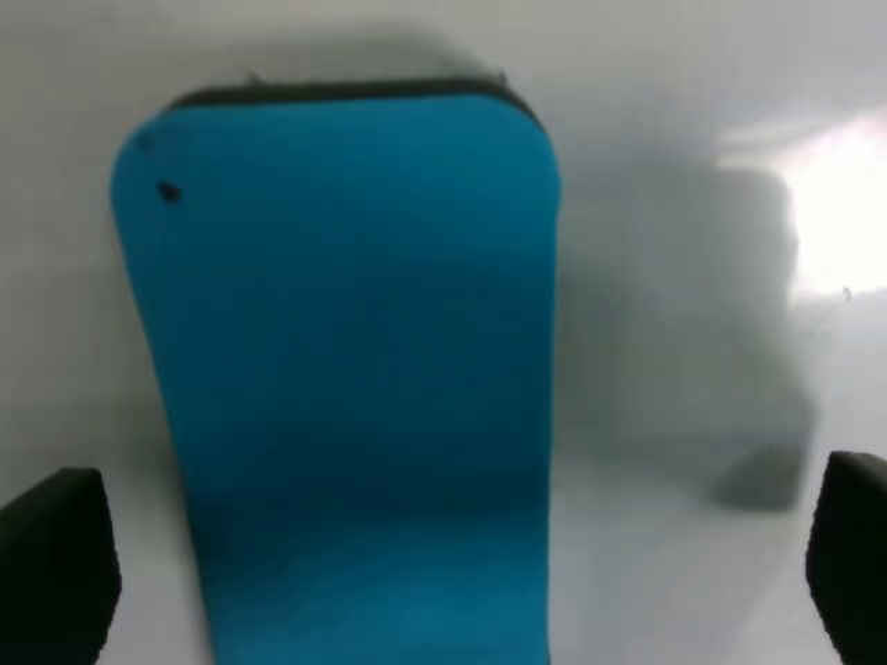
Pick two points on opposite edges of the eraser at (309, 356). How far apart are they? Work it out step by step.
Physical span ~ 5.1 cm
Endpoints: (153, 356), (552, 356)
Span in pixels = 552 - 153 = 399 px
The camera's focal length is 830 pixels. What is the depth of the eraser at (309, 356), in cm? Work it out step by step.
Depth = focal length * physical span / span in pixels = 830 * 5.1 / 399 = 10.6 cm
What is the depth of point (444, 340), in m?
0.107
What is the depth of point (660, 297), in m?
0.112
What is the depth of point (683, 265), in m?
0.111
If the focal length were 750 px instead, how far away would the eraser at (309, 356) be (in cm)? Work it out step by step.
Depth = focal length * physical span / span in pixels = 750 * 5.1 / 399 = 9.6 cm
